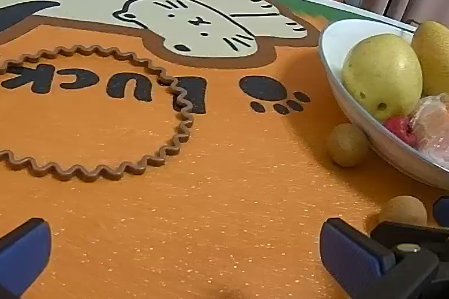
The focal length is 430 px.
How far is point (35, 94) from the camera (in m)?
0.255
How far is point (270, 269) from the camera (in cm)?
19.2
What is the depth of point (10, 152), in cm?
20.9
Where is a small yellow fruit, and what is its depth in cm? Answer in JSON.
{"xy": [347, 143], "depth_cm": 24.9}
